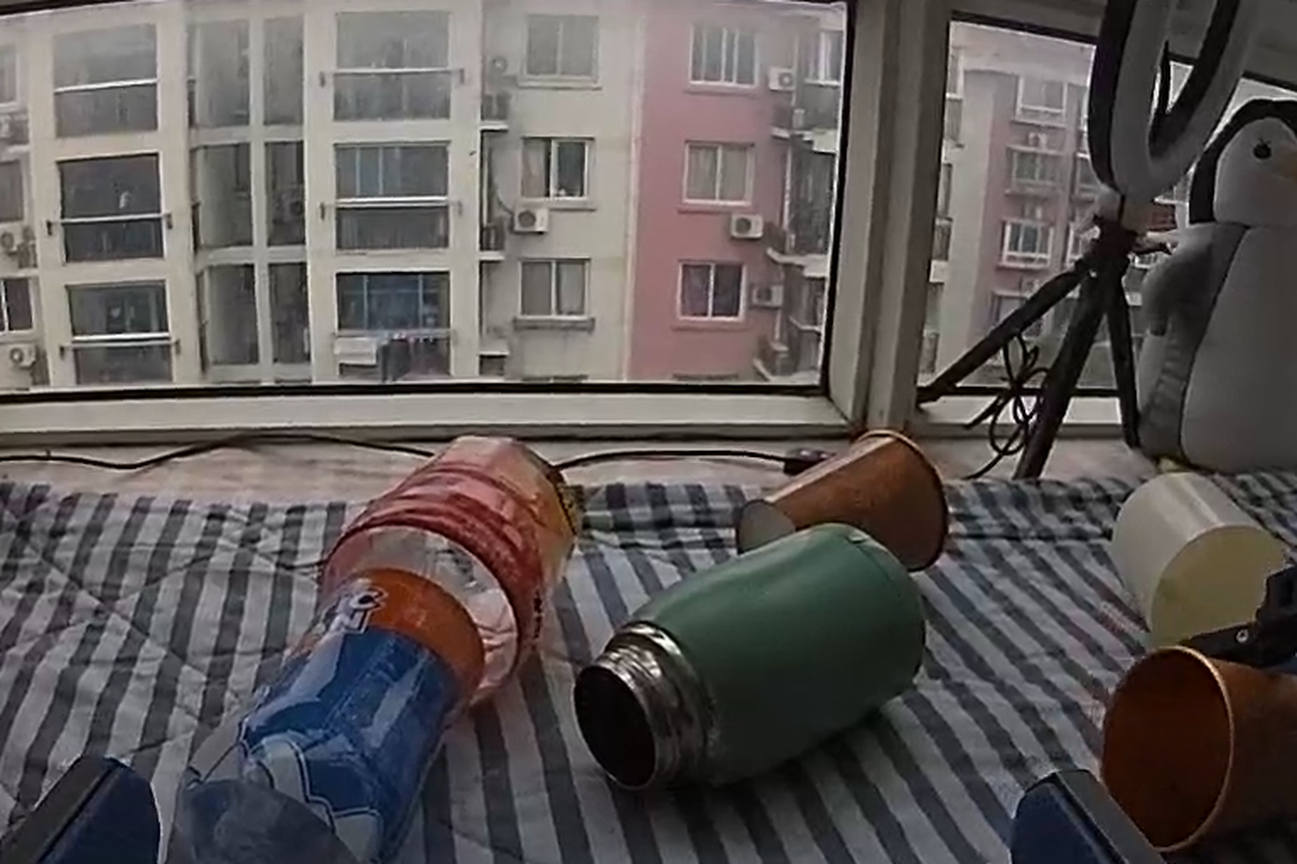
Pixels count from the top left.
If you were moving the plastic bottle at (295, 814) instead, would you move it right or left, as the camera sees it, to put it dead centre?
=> right
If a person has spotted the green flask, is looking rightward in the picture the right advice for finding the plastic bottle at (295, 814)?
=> no
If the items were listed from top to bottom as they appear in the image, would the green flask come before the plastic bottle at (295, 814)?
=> yes
